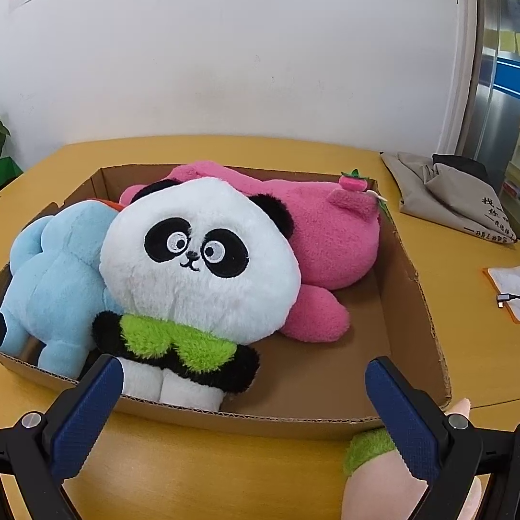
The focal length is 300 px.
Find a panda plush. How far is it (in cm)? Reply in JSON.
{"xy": [199, 264], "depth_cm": 20.1}
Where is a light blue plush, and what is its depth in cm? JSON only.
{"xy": [57, 292], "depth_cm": 23.6}
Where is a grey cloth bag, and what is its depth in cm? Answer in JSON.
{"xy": [438, 192], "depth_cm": 50.2}
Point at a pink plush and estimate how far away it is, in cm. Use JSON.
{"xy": [334, 240], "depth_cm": 28.4}
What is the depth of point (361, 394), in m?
0.25
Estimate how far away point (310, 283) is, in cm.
30.2
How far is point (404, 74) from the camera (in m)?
0.62
